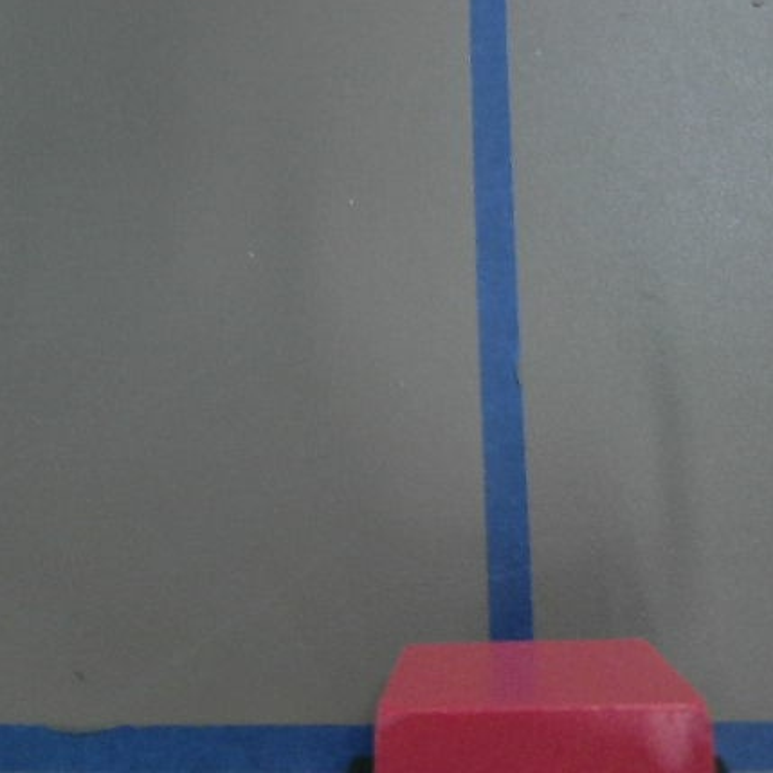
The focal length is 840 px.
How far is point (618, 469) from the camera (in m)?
0.199
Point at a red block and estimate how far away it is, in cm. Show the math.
Location: (509, 705)
Edges: (381, 706), (705, 706)
Span in pixels = 705 - 381 = 324 px
True span: about 4.9 cm
Depth = focal length * true span / span in pixels = 840 * 4.9 / 324 = 12.7 cm
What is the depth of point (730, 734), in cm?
18.3
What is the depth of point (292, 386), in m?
0.206
